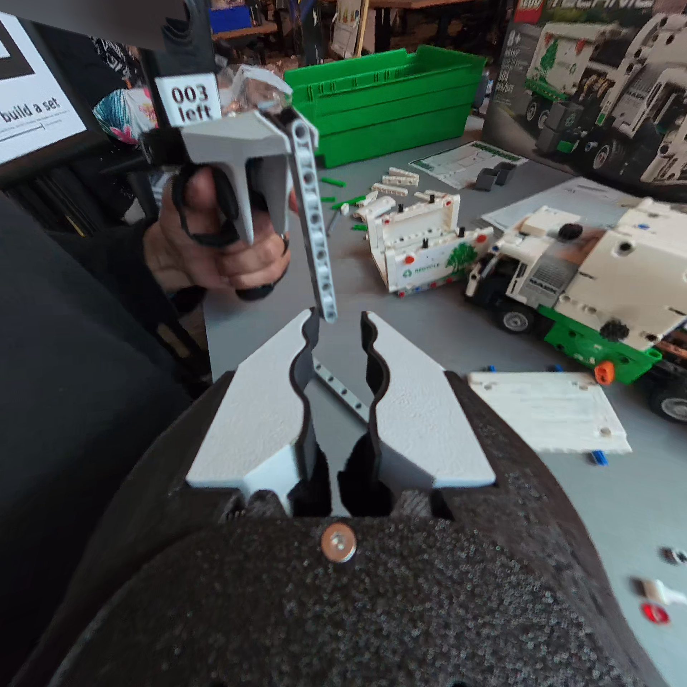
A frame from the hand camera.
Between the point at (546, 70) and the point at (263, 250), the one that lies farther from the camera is the point at (546, 70).
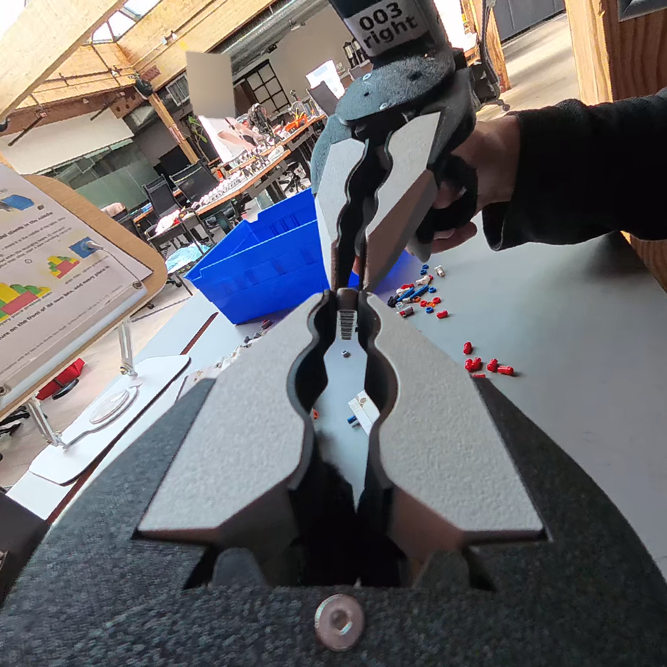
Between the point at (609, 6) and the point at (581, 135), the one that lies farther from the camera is the point at (609, 6).
